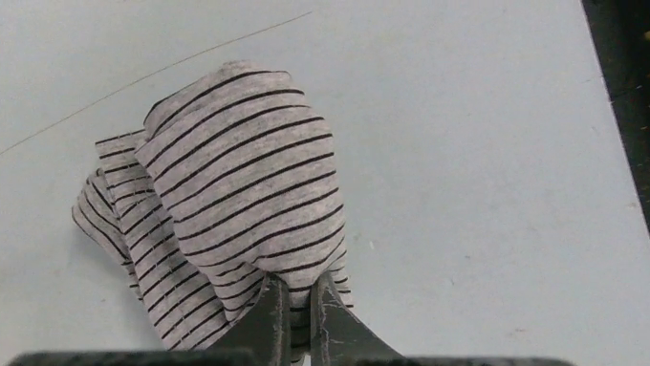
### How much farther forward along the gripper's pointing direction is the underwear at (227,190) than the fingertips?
0.017 m

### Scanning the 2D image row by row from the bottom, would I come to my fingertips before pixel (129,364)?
no

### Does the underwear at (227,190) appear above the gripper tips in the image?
yes

